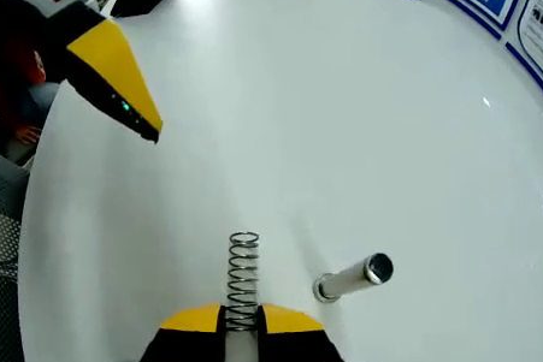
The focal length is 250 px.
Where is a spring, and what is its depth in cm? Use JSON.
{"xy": [242, 261], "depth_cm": 13.2}
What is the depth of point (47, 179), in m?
0.16
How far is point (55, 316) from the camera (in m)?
0.11
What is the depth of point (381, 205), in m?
0.15
